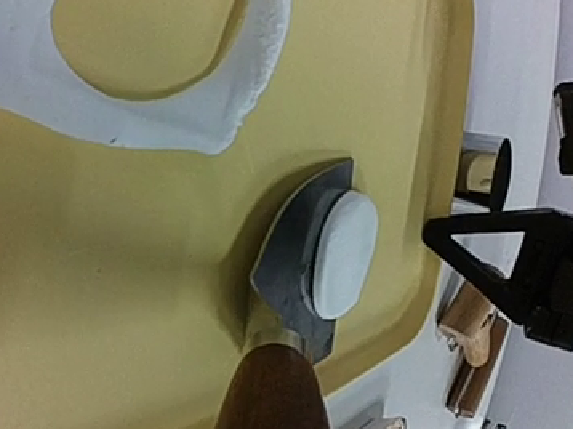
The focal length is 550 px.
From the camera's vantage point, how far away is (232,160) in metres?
0.171

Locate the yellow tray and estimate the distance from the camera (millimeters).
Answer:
(13, 298), 116 millimeters

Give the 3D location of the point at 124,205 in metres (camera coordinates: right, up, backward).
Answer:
(-0.043, 0.002, -0.139)

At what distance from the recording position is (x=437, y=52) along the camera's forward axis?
295mm

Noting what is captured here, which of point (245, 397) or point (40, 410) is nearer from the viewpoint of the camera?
point (245, 397)

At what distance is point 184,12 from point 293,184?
0.081 metres

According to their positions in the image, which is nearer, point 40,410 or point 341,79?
point 40,410

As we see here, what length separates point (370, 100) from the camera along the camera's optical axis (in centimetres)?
23.8

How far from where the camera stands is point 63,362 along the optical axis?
131 mm

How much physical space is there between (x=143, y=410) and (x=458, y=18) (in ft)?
0.891

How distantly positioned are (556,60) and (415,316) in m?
0.552

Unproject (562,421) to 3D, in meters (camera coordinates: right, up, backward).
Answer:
(0.413, -0.312, -0.706)

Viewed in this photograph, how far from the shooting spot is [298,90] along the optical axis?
0.192m

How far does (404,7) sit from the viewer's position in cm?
25.0

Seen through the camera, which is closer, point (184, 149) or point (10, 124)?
point (10, 124)

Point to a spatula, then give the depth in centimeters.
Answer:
[287, 258], 18.5 centimeters

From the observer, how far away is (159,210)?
149 mm

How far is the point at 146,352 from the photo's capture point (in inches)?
6.11

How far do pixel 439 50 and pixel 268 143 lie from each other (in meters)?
0.164
